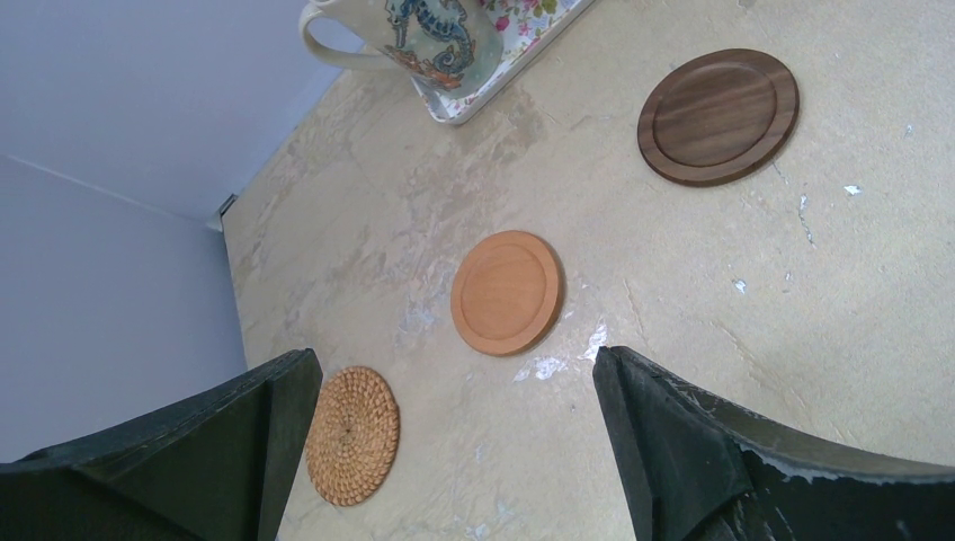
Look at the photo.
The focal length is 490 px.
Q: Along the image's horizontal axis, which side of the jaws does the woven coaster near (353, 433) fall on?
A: left
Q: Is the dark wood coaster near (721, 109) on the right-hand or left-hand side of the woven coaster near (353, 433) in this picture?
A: right
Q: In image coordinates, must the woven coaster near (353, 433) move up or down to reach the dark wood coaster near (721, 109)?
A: up
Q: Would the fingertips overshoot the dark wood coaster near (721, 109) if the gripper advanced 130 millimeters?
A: no
